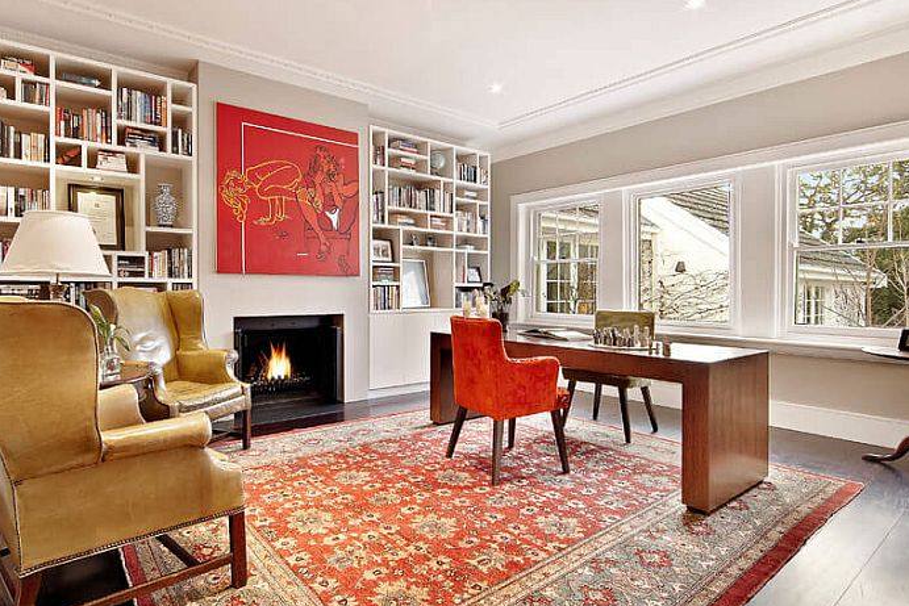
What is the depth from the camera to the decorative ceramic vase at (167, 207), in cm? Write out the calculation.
Edge pixels: (167, 182), (163, 227)
Actual span across the view: about 34.2 cm
Span in pixels = sqrt((167 - 163)^2 + (227 - 182)^2) = 45 px
Focal length: about 540 px
Distance from the camera = focal length * actual span / span in pixels = 540 * 34.2 / 45 = 410.4 cm
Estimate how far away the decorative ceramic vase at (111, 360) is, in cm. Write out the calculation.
Edge pixels: (109, 344), (111, 378)
Actual span across the view: about 16.2 cm
Span in pixels = sqrt((111 - 109)^2 + (378 - 344)^2) = 34 px
Distance from the camera = focal length * actual span / span in pixels = 540 * 16.2 / 34 = 257.3 cm
